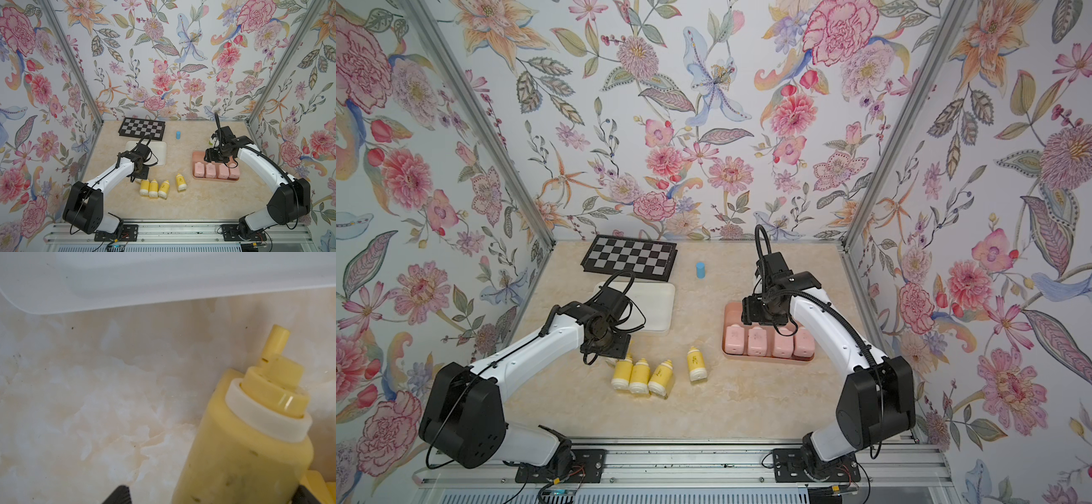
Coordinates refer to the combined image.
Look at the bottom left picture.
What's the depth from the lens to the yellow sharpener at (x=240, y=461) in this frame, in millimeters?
74 mm.
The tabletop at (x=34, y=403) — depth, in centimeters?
21.1 cm.
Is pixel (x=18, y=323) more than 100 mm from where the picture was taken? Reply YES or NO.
YES.
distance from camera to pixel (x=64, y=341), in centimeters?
18.7 cm.
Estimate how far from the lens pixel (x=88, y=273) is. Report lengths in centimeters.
16.5 cm.
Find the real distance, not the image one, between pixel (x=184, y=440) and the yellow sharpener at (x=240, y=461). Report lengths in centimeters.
10.2 cm.
